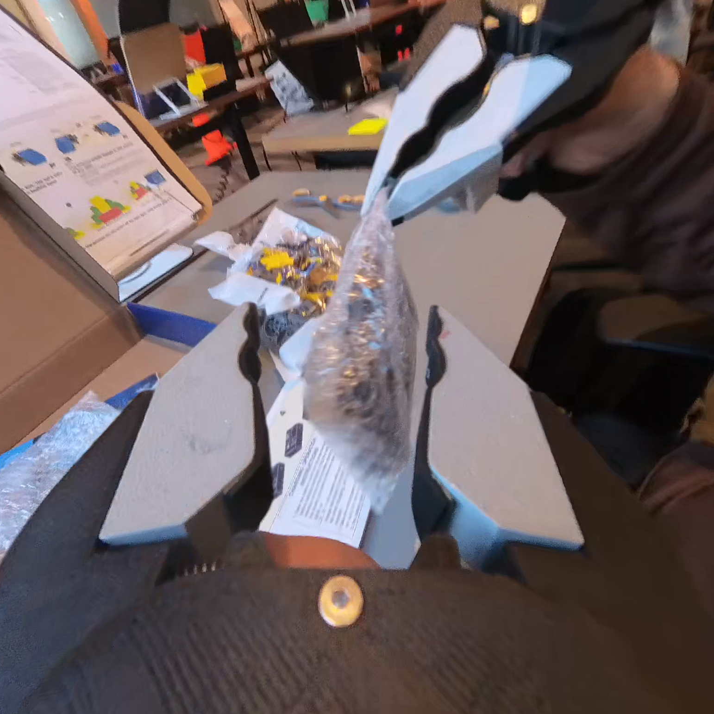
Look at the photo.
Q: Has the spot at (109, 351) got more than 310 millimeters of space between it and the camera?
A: Yes.
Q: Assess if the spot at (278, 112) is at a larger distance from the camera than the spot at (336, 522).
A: Yes.
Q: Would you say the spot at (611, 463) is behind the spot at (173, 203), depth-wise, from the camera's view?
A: No.
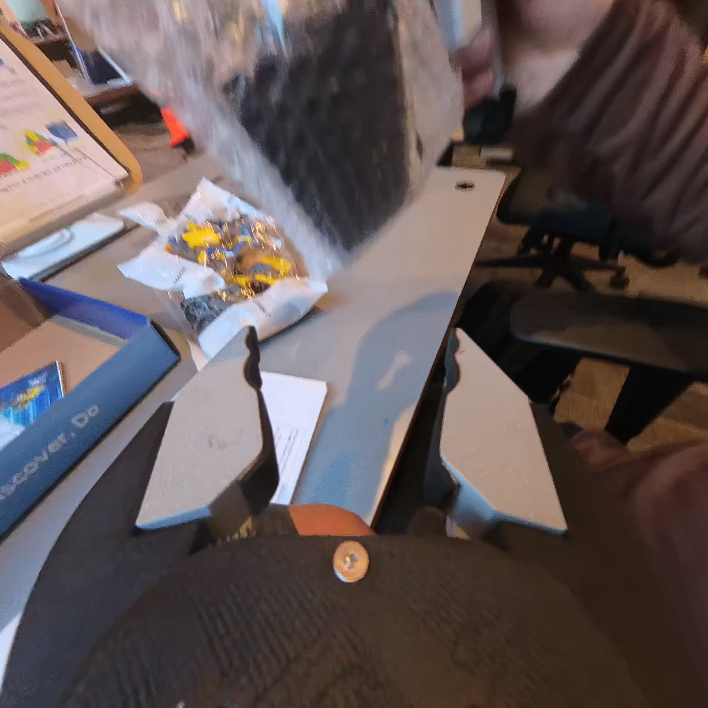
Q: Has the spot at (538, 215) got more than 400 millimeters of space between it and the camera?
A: Yes.
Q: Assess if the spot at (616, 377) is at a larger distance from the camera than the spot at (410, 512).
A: Yes.
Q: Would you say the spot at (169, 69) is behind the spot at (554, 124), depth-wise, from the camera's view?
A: No.
